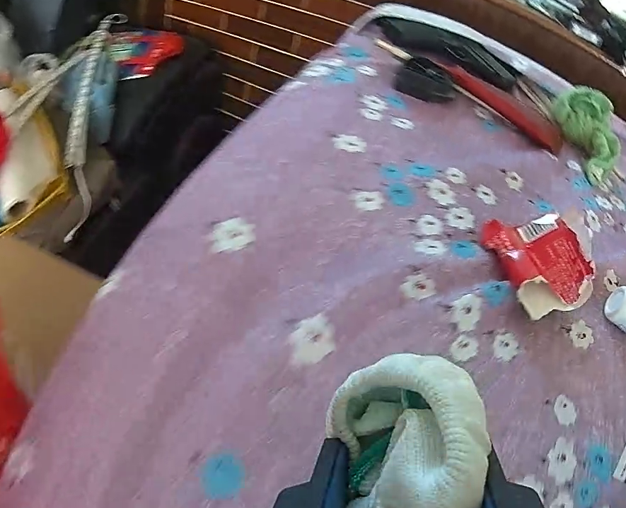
Could you check which is nearer to the camera, pixel (250, 3) or pixel (290, 333)?
Answer:
pixel (290, 333)
I want to know how far pixel (228, 272) is from the camera. In centimetres, please. Number only.
Answer:
23.7
What's the camera's distance to pixel (167, 352)? In centimetres, please. Number only.
Answer:
20.2
How much distance separates the camera from pixel (122, 30)? In centimetres, please. Number only.
Answer:
88.7
How much is the distance from pixel (228, 272) to pixel (325, 124)? In centimetres, please. Number only.
Answer:
17.0
What's the camera depth reading for pixel (87, 384)? In centimetres, please. Number only.
Answer:
18.4
What's the depth to pixel (325, 124)? In centimetres, please. Number only.
Answer:
34.9
